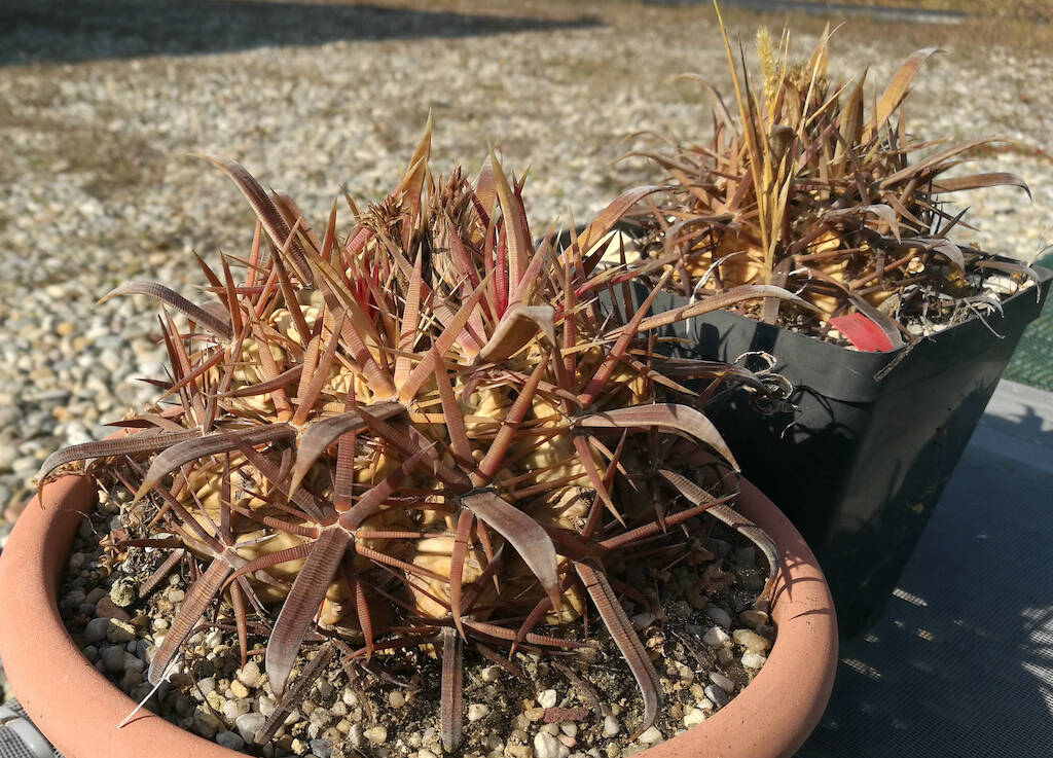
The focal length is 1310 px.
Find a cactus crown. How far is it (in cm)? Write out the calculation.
Pixel: (409, 433)
Endpoints: (46, 464), (757, 386)
Size in the image = √((757 - 46)² + (464 - 386)²) = 715 px
Physical size ≈ 16.0 cm
Distance from the camera = focal length · physical size / size in the image = 1310 · 16.0 / 715 = 29.3 cm
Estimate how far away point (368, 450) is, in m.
0.291
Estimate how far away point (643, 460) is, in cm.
31.5
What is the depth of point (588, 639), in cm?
31.3
